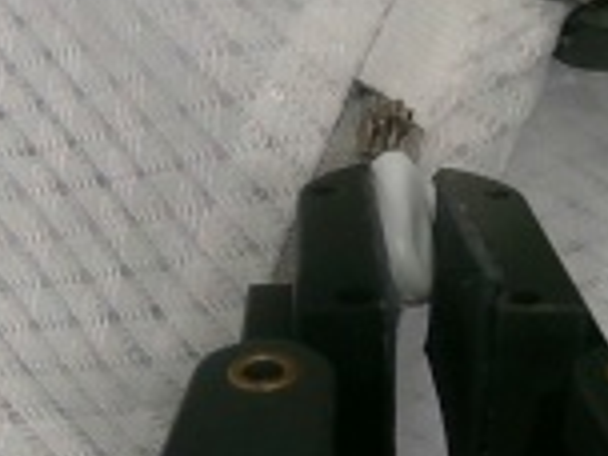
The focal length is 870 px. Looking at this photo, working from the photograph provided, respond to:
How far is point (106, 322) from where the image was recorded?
14.5 centimetres

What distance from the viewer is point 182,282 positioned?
0.145 meters

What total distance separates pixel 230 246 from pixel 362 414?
67mm

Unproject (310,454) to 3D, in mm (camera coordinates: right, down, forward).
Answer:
(0, 17, 63)

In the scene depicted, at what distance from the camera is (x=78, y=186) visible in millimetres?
146

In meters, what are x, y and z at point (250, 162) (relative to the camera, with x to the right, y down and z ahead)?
(-0.009, -0.011, 0.144)

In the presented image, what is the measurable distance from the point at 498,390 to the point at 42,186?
0.095 metres

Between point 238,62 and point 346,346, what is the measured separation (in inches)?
2.95

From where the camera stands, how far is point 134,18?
14.4 cm

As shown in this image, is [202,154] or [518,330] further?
[202,154]

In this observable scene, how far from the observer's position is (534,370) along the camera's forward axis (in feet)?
0.249

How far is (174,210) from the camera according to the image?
0.477ft

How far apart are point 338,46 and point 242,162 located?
0.080 feet

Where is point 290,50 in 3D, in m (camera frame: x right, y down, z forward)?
(-0.002, -0.029, 0.143)

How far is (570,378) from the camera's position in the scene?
0.072 m

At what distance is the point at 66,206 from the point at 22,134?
14 mm

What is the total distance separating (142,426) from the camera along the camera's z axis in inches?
5.59

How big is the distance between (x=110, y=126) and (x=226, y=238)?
0.088ft

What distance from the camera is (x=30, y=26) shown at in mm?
148

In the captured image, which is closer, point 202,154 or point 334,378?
point 334,378
